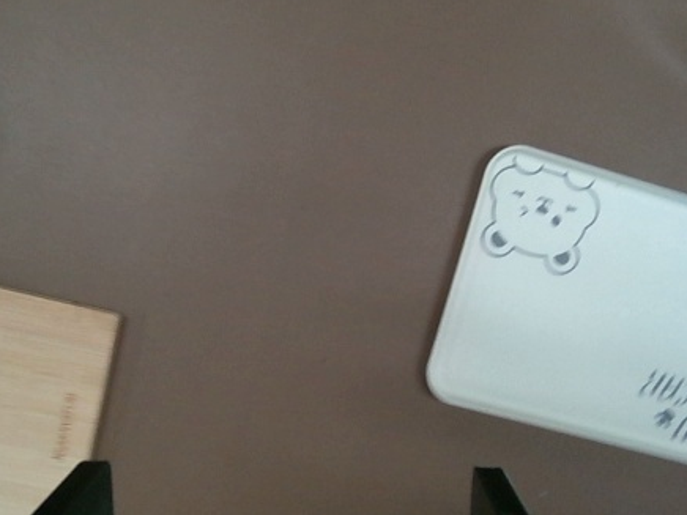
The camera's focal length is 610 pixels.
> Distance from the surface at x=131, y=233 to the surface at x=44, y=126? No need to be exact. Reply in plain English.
That's roughly 5 inches.
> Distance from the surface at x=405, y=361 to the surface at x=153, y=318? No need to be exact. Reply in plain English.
That's roughly 10 inches.
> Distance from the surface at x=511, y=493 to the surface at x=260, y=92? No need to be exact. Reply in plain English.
That's roughly 20 inches.
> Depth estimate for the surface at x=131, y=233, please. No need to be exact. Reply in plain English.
23 inches.
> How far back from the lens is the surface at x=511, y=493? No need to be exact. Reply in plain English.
Somewhere near 5 inches.
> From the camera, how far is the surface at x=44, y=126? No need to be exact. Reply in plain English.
About 22 inches.
